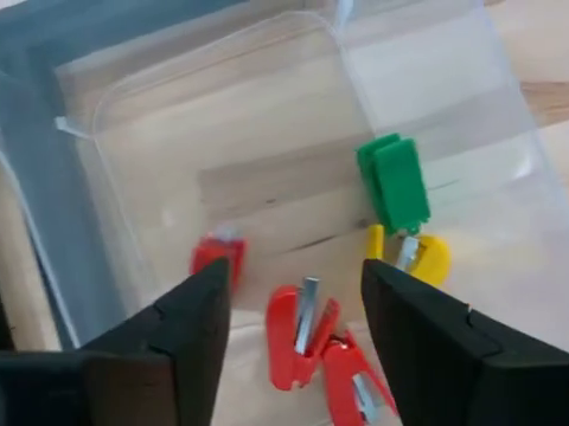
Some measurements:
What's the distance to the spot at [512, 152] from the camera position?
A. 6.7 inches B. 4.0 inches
A
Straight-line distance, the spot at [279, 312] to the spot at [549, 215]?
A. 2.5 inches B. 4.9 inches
B
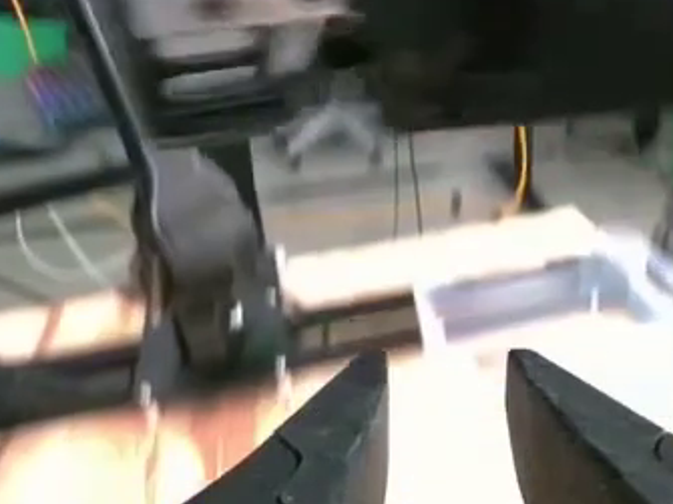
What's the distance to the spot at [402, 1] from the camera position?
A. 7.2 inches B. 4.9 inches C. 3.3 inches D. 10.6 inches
B
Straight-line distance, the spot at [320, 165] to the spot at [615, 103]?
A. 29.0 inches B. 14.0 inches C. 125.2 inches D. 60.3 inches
C
